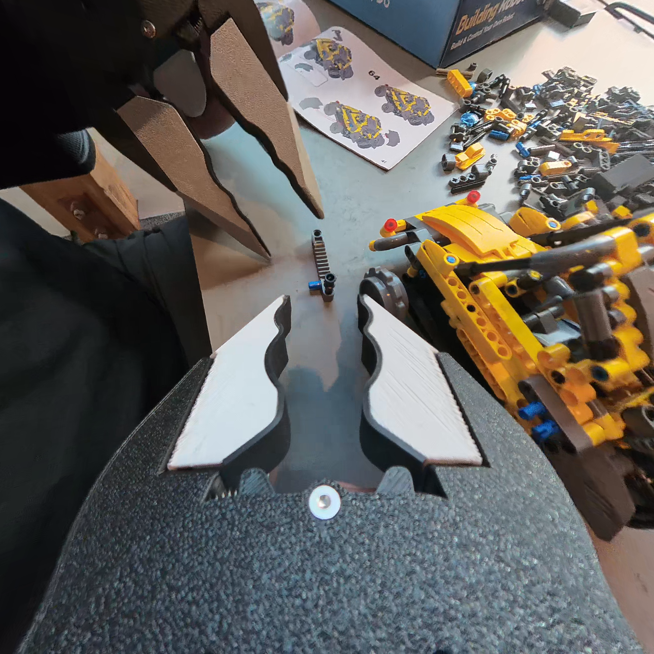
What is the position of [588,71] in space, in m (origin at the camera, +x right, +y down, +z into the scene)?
(0.298, -0.291, 0.312)

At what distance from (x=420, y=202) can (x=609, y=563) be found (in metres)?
0.243

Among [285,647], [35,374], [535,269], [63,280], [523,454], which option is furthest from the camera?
[63,280]

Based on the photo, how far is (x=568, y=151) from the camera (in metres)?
0.247

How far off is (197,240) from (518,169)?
27.4 centimetres

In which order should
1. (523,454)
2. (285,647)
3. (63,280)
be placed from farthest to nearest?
(63,280) > (523,454) > (285,647)

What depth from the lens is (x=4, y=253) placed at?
15.3cm

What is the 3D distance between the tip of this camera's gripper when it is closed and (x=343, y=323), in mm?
31

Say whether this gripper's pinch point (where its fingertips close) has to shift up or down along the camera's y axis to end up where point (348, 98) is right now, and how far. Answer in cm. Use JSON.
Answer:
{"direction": "up", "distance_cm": 20.8}

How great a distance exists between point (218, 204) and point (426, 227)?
12.6cm

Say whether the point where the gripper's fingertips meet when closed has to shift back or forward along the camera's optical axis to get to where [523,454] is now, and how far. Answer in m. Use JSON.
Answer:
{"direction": "back", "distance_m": 0.088}

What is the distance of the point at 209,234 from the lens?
202 mm

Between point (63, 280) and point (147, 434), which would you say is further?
point (63, 280)

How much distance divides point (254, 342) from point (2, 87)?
29.1 cm

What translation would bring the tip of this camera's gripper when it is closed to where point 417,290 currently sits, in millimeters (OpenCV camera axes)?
(55, -8, 13)

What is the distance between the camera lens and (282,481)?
142mm

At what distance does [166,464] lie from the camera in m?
0.062

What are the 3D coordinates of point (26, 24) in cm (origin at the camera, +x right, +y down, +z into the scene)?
(-12.7, -12.8, 11.6)

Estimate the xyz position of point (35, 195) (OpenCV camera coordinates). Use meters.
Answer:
(-0.854, -0.386, 0.804)

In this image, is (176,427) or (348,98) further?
(348,98)

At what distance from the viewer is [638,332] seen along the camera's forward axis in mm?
91

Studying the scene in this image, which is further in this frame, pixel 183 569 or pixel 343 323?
pixel 343 323

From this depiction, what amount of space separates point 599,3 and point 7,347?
2.446 ft

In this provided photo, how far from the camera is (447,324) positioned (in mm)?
155

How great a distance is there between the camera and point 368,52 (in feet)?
0.941

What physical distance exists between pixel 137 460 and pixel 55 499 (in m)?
0.136

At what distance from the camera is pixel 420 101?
274 millimetres
